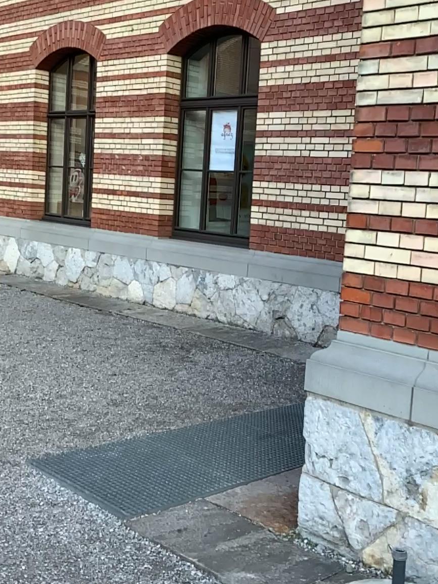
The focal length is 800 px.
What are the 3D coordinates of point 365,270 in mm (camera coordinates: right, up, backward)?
(677, 98, -3677)

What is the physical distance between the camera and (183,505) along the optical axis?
4227 mm

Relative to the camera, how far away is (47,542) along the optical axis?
12.3 ft

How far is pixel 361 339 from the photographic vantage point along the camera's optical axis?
3710 mm

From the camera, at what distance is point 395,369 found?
11.5 feet

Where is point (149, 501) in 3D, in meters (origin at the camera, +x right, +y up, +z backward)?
(-0.36, -1.10, -4.27)

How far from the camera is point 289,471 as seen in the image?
4817 millimetres

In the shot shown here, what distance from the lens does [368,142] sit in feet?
12.0

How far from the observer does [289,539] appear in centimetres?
380

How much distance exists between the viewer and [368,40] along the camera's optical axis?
12.0 feet

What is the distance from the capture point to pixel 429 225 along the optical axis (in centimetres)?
342
